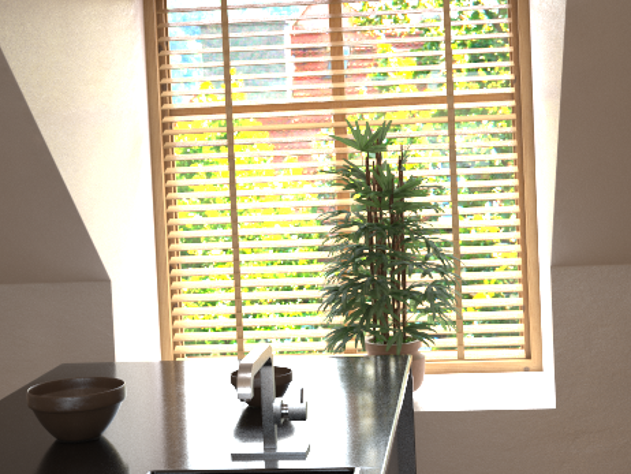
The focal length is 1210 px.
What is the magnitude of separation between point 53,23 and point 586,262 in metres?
1.81

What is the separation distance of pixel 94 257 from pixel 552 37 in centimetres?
163

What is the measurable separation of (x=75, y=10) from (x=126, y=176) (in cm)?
72

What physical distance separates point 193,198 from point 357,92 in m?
0.74

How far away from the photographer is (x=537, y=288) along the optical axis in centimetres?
450

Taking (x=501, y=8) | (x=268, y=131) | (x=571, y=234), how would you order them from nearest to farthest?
(x=571, y=234), (x=501, y=8), (x=268, y=131)

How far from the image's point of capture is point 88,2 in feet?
12.8

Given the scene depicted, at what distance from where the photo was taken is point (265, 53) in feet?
15.2

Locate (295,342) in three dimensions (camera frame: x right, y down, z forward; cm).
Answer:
(-8, 41, 470)

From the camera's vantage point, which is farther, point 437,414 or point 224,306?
point 224,306

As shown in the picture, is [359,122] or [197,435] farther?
[359,122]

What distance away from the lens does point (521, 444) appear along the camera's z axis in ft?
13.0

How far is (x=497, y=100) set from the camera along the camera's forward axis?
4.52 m

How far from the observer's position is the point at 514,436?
3.95 metres

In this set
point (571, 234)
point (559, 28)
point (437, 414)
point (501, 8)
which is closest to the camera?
point (559, 28)

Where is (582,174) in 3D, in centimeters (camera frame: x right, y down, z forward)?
(77, -18, 349)

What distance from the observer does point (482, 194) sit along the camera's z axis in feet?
14.7

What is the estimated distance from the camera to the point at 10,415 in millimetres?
2839

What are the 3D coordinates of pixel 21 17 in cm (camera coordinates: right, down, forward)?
(-81, -60, 330)

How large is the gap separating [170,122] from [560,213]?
63.4 inches

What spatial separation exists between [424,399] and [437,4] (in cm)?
148

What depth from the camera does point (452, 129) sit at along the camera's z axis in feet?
14.5

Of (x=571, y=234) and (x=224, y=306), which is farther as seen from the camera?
(x=224, y=306)
